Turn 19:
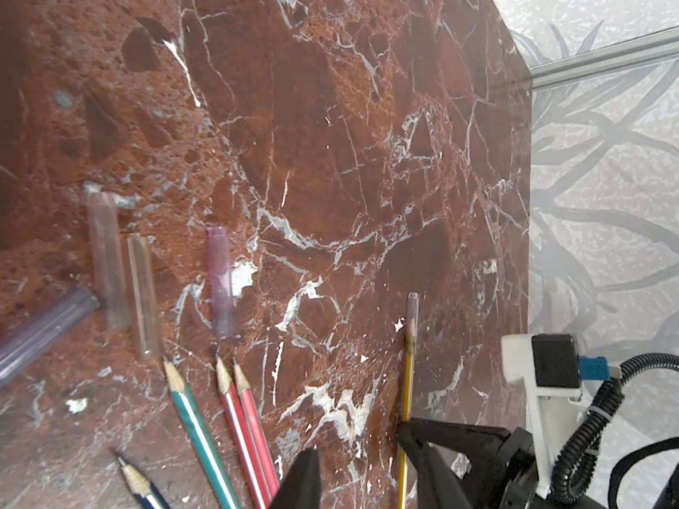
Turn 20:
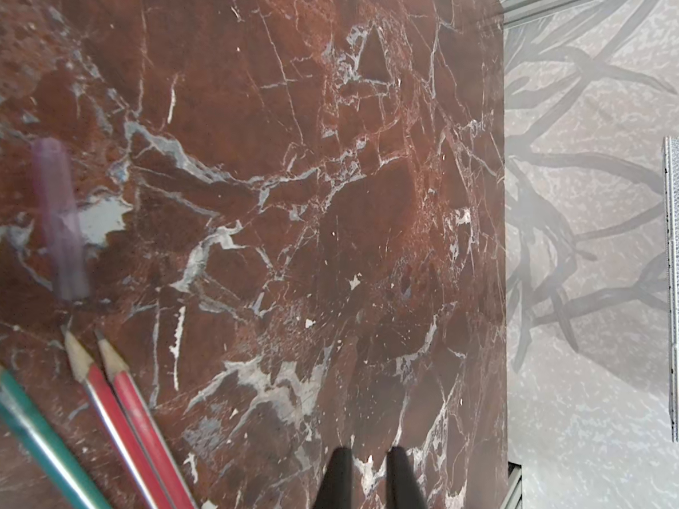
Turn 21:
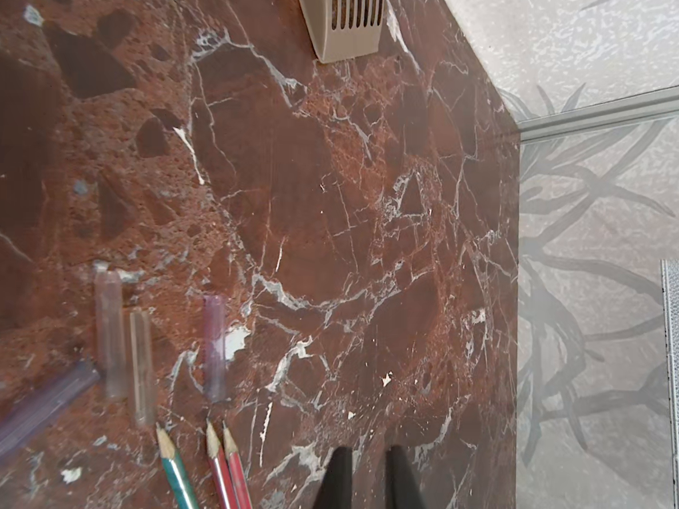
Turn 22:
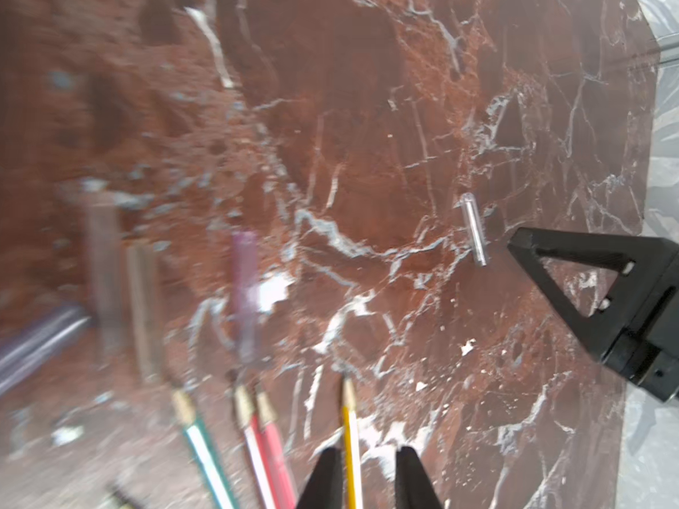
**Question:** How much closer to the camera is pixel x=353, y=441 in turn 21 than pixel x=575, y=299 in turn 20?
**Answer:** 30.7cm

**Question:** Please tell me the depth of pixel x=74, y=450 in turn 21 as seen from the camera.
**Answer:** roughly 15.4cm

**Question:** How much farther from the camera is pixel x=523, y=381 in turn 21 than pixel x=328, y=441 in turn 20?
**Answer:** 43.9cm

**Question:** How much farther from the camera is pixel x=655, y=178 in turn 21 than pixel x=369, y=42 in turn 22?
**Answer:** 41.1cm

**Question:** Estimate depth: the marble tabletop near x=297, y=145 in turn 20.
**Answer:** roughly 22.0cm

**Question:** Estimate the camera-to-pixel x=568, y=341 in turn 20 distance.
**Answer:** roughly 59.4cm

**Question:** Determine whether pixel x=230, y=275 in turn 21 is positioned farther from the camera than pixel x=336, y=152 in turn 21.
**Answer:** no

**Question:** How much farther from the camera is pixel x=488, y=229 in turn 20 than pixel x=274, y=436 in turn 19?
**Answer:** 30.1cm

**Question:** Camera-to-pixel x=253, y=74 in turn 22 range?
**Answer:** roughly 15.6cm

